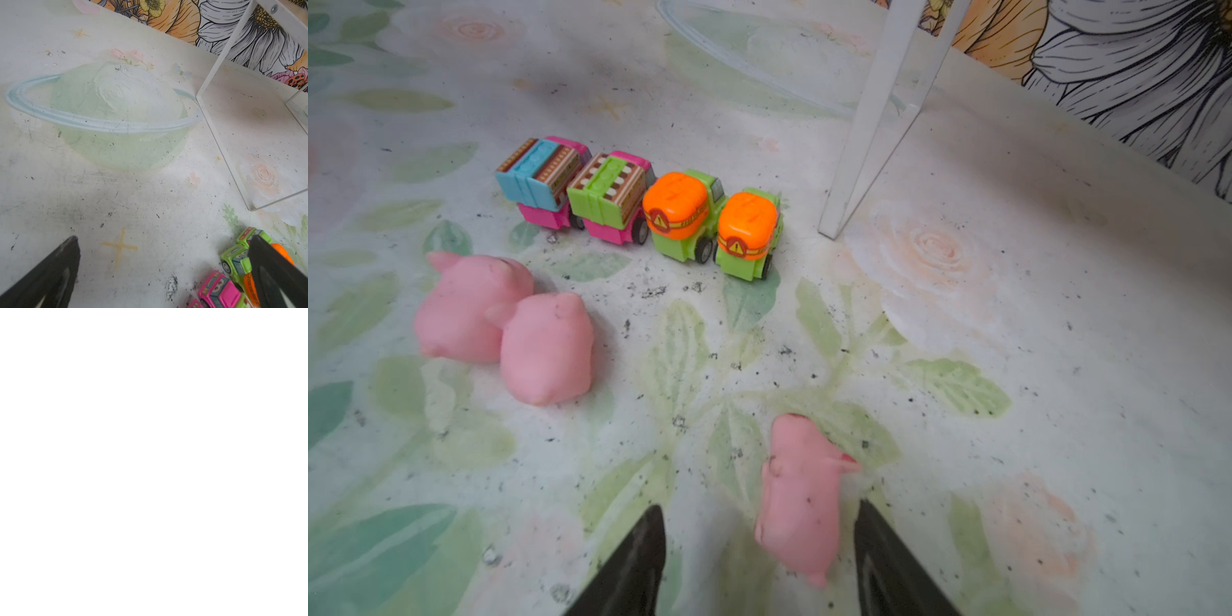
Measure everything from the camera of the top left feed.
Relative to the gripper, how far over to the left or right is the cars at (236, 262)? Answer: 71 millimeters right
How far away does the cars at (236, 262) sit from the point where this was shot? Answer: 171 millimeters
